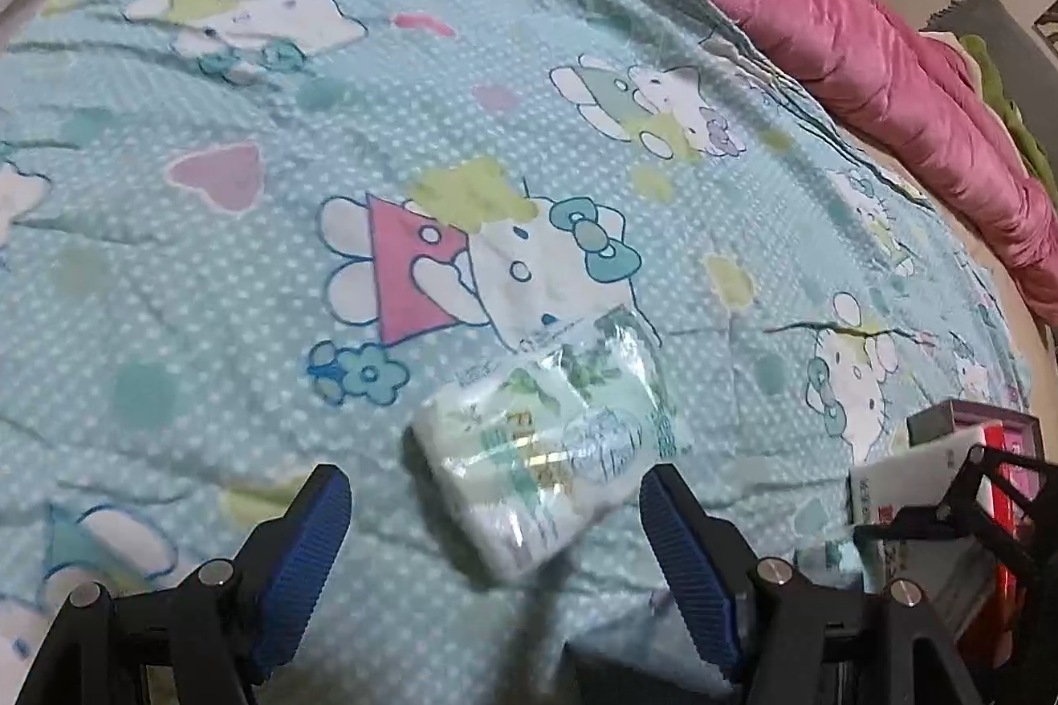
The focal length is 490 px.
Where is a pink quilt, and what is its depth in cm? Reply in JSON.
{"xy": [864, 21], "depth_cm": 34.6}
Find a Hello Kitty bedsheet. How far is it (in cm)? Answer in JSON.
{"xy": [262, 230], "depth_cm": 14.1}
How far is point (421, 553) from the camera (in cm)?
13.0
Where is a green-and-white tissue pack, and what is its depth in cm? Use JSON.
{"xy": [551, 447], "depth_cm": 12.9}
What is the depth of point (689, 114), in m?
0.244
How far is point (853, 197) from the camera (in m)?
0.309
